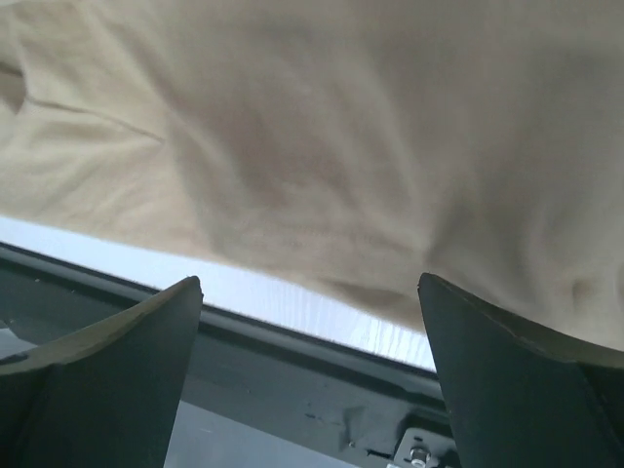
Question: to reach the tan cloth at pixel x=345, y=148 do the jaws go right?
Answer: yes

Question: Determine the axial distance between the fingertips and the tan cloth. A rough figure will do. Use a full sentence.
Answer: To be level with the tan cloth, the gripper must still advance 41 mm.

